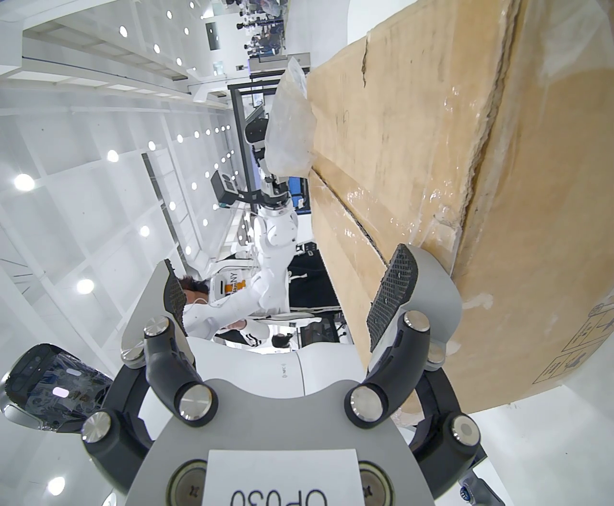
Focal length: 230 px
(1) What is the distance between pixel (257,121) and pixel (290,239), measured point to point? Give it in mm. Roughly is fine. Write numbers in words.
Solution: Two hundred seventy-four millimetres
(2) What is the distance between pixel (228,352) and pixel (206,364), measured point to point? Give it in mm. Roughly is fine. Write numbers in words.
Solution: Sixty-one millimetres
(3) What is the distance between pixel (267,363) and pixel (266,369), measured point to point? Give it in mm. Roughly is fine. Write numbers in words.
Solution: Seventeen millimetres
